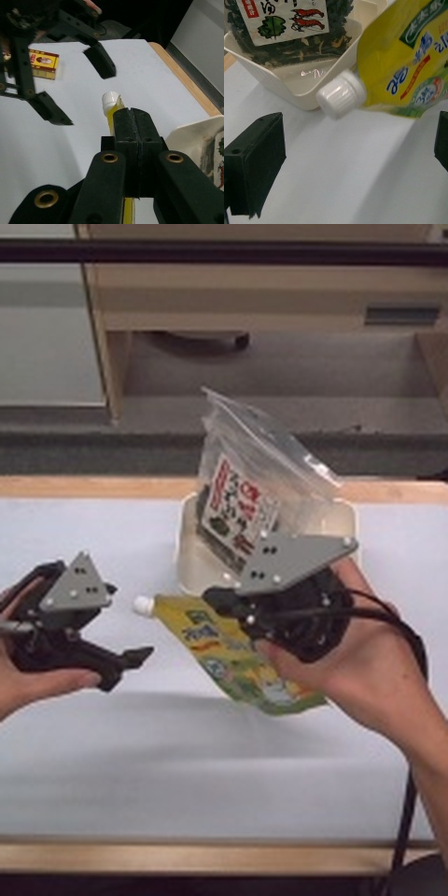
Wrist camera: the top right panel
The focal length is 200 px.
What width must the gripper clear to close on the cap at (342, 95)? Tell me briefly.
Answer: The cap at (342, 95) is roughly 24 mm across.
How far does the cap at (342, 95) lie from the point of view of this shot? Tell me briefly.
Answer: In this image, the depth of the cap at (342, 95) is roughly 102 mm.
